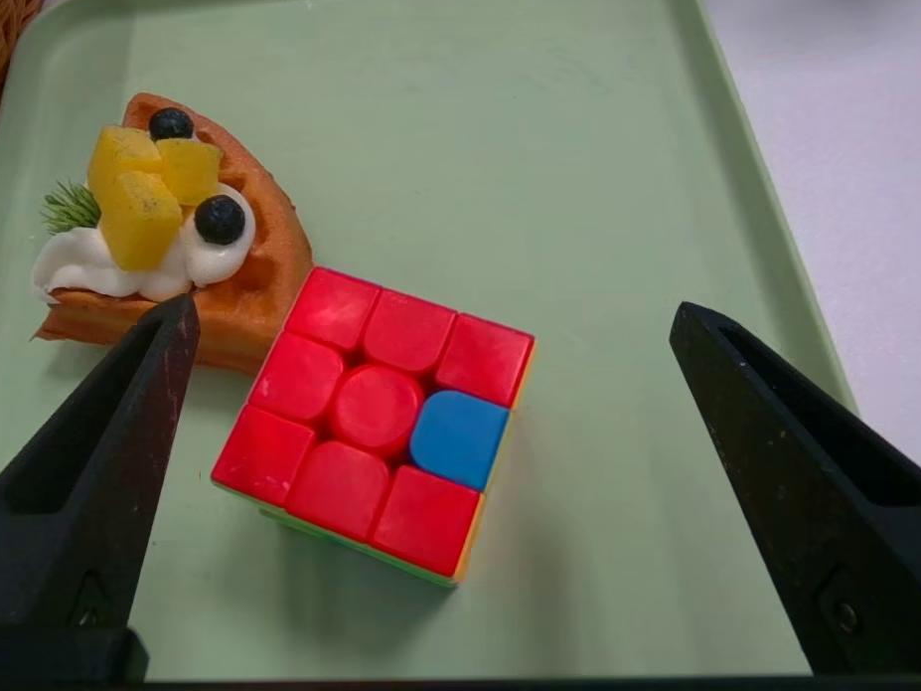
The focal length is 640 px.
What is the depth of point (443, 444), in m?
0.135
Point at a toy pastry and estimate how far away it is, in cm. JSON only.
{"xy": [173, 235], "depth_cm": 17.0}
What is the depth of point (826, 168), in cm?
21.9
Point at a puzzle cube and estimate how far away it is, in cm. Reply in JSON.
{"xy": [377, 424], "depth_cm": 13.8}
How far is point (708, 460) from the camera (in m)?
0.184
